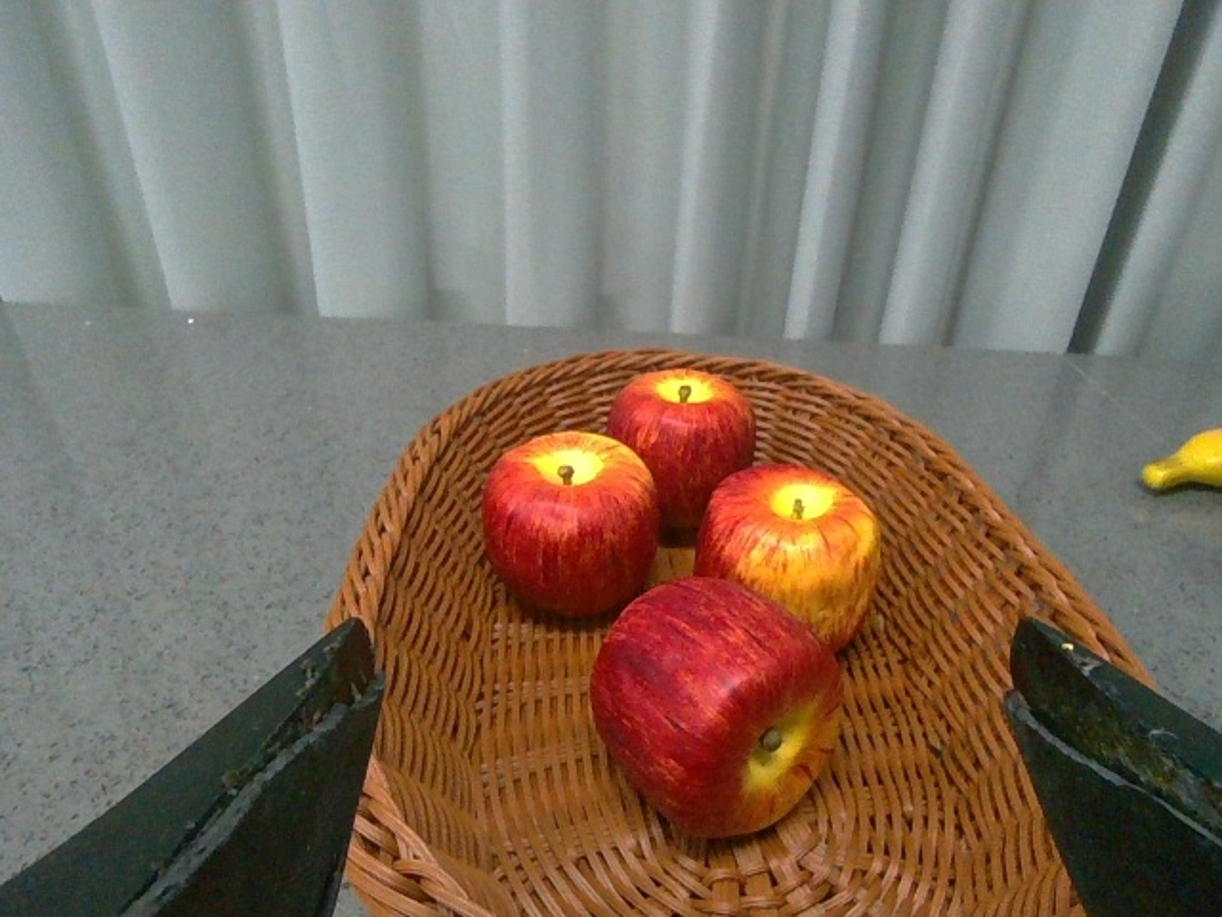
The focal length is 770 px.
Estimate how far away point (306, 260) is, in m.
0.67
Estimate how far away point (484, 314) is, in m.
0.69
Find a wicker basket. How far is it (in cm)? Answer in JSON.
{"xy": [499, 810], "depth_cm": 23.3}
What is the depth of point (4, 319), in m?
0.64
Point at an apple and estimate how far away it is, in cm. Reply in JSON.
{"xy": [787, 533], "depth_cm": 25.9}
